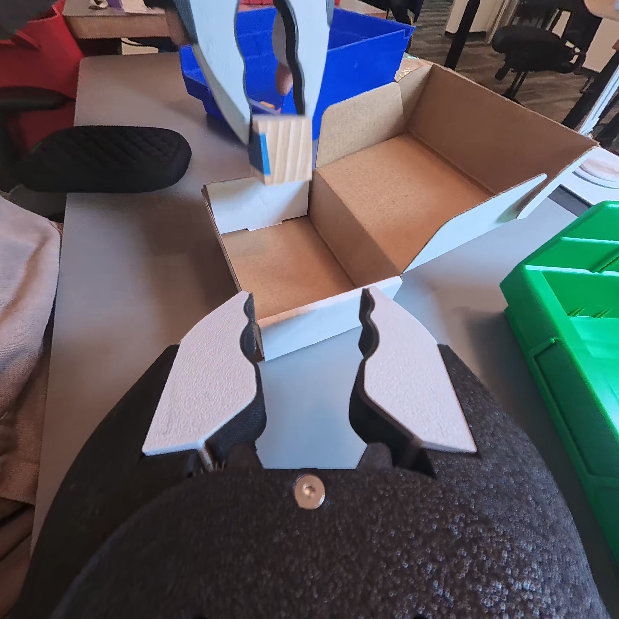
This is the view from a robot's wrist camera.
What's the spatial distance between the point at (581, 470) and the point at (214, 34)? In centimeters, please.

32 cm.

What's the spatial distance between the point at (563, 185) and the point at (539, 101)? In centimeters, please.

351 cm.

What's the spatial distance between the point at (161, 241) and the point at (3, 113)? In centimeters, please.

66 cm.

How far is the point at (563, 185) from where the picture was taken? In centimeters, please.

36 cm.

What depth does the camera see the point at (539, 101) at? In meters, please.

2.58 m.

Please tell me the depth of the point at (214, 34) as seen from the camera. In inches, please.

6 in.

